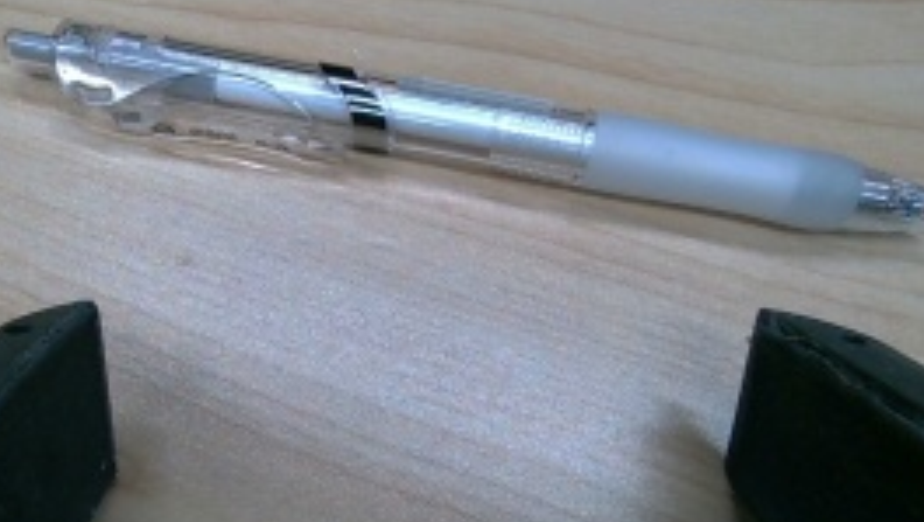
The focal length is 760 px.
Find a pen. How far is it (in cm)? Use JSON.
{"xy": [180, 89], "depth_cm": 11.7}
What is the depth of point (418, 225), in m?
0.116
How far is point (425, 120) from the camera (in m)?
0.114
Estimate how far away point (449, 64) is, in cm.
13.1
